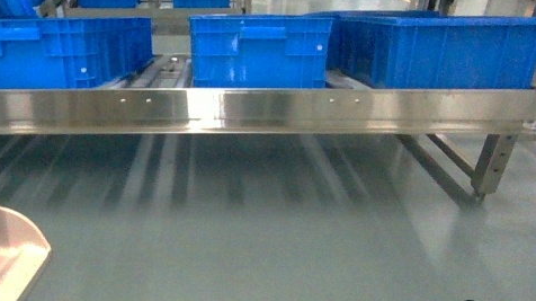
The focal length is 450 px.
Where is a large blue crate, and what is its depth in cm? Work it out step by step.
Location: (241, 51)
Opposite edges: (193, 51), (327, 51)
Apparent size = 327 - 193 = 134 px
Real size ~ 29.9 cm
Depth = focal length * real size / apparent size = 450 * 29.9 / 134 = 100.4 cm
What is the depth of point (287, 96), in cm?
94.1
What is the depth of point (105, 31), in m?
1.17
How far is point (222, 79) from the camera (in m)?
1.06
